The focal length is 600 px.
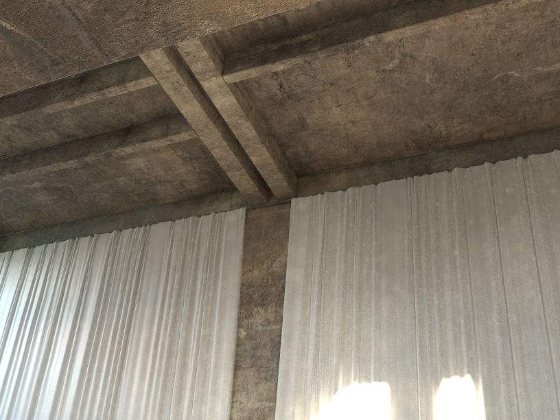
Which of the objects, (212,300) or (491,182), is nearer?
(491,182)

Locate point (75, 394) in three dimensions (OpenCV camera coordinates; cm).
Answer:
(-433, 389, 1239)

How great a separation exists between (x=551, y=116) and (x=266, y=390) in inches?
292

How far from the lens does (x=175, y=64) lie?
10.6 m

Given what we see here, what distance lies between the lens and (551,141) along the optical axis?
11.7 metres

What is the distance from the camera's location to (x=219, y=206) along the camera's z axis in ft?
46.2

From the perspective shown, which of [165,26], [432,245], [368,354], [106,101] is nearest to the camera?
[165,26]

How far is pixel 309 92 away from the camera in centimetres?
1154

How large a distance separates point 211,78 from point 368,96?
2.92 metres

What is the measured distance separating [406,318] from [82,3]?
27.6ft

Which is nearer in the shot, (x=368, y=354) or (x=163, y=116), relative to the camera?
(x=368, y=354)

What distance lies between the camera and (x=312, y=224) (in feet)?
41.3

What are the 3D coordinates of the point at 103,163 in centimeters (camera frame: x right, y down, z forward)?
(-390, -100, 1368)

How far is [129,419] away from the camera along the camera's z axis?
455 inches

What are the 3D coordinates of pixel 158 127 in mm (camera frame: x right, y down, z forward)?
(-2399, -1591, 12244)

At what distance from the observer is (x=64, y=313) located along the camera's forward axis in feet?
45.5

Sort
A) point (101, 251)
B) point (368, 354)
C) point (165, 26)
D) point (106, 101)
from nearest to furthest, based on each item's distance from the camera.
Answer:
point (165, 26) < point (368, 354) < point (106, 101) < point (101, 251)

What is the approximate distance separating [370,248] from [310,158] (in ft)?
8.27

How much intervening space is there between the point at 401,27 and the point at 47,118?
725cm

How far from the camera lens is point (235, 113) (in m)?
11.3

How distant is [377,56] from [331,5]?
1.28 metres

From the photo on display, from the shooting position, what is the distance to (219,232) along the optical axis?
43.9ft

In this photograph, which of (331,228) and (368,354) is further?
(331,228)
